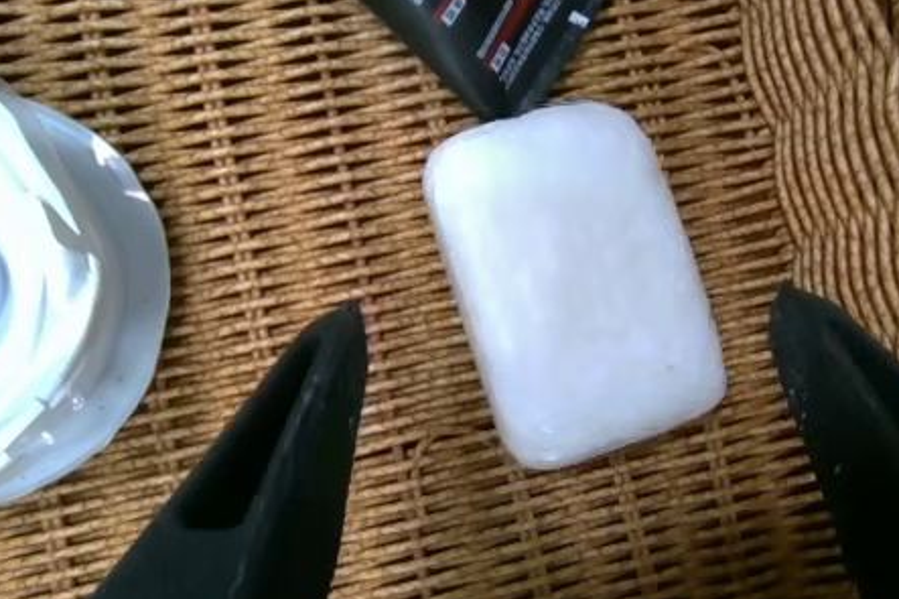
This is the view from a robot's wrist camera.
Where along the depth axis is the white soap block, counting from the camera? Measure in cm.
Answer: Relative to the camera, the white soap block sits at a depth of 15.7cm.
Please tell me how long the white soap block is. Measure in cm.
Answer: The overall length of the white soap block works out to 8.3cm.
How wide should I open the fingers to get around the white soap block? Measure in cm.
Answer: For the white soap block, the width is 5.8cm.
